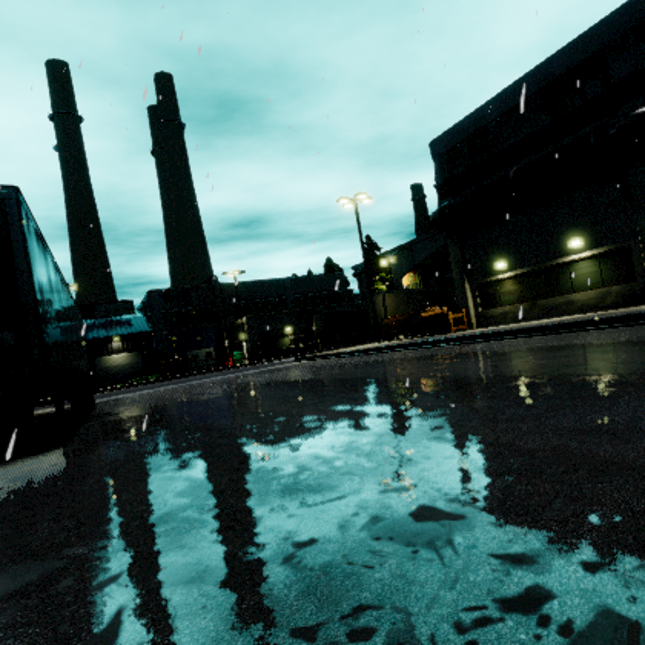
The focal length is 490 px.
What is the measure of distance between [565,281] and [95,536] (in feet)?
71.5

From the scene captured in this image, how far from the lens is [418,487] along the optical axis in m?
2.70

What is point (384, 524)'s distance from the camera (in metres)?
2.28

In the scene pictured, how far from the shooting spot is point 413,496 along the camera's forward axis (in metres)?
2.57

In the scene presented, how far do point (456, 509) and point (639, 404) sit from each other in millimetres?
2237

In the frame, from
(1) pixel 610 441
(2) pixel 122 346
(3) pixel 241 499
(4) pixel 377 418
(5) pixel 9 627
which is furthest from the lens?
(2) pixel 122 346

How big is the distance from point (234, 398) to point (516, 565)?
1037 cm

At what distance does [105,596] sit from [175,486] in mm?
1795

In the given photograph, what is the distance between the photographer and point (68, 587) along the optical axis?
2.37 m

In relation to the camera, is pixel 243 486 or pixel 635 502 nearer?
pixel 635 502

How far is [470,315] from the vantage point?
86.5 ft

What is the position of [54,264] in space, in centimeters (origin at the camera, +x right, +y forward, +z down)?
(-624, 1260, -133)

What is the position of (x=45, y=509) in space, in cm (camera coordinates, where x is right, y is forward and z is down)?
(-210, 406, 145)

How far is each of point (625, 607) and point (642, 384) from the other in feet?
12.0

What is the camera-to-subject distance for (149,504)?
3553mm

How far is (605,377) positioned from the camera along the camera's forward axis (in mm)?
5038

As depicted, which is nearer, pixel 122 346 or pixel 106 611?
pixel 106 611

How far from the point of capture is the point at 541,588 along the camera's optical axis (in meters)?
1.47

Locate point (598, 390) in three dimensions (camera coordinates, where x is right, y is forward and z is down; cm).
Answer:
(263, 438, 66)

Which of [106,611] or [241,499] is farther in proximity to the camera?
[241,499]

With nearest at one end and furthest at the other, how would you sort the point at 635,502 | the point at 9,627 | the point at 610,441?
the point at 635,502
the point at 9,627
the point at 610,441

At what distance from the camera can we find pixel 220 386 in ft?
61.2

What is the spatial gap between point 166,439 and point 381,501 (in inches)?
187
